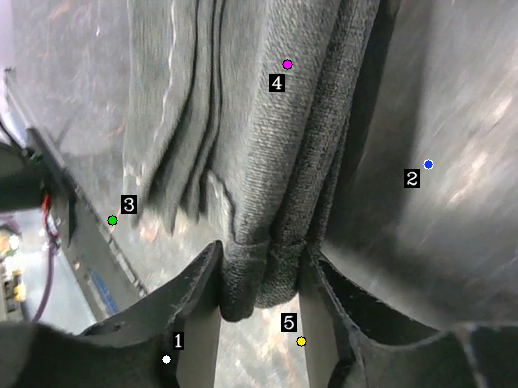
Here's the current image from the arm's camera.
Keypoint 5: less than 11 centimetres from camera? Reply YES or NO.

NO

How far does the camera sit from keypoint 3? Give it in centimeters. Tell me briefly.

The z-distance from the camera to keypoint 3 is 34.9 centimetres.

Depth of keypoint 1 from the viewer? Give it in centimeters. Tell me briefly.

The distance between the lens and keypoint 1 is 6.5 centimetres.

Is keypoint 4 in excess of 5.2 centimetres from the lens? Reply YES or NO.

YES

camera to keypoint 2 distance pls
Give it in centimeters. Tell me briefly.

The z-distance from the camera to keypoint 2 is 11.9 centimetres.

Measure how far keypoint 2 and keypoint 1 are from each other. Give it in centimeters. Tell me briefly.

The actual distance between keypoint 2 and keypoint 1 is close to 9.1 centimetres.

